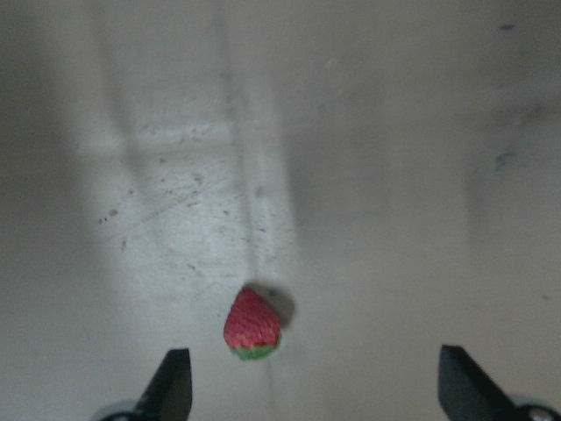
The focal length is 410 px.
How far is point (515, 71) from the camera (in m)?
0.19
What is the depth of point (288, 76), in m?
0.20
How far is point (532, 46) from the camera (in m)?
0.18
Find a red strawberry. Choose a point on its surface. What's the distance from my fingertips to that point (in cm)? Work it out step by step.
Where the fingertips would meet: at (312, 358), depth ~ 16.0 cm
Red strawberry: at (252, 328), depth ~ 21.0 cm
Forward = object depth - fingertip depth = 21.0 - 16.0 = 5.0 cm
Right of the fingertips ~ -2.7 cm
Down from the fingertips ~ 0.2 cm
Total distance = sqrt(forward**2 + right**2 + down**2) = sqrt(5.0**2 + (-2.7)**2 + 0.2**2) = 5.7 cm
